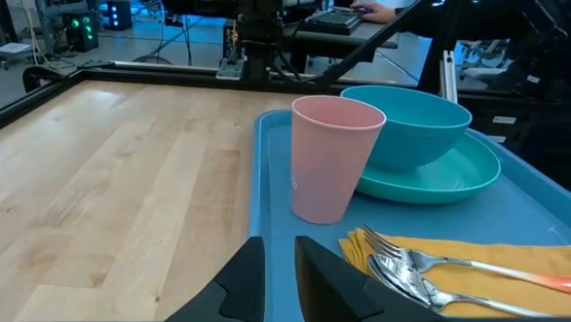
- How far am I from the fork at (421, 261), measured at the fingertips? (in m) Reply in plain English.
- Right now, the fork at (421, 261) is 0.23 m from the gripper tips.
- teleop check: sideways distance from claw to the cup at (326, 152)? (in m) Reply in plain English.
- The off-center distance of the cup at (326, 152) from the gripper centerline is 0.06 m to the right.
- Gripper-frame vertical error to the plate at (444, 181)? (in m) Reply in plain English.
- For the arm to point straight at the plate at (444, 181), its up/down shift in the gripper frame is 0.08 m down.
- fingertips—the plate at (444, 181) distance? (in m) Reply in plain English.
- The plate at (444, 181) lies roughly 0.39 m from the fingertips.
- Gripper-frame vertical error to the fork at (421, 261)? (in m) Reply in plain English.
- For the arm to point straight at the fork at (421, 261), its up/down shift in the gripper frame is 0.10 m down.
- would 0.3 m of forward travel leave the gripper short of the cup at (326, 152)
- no
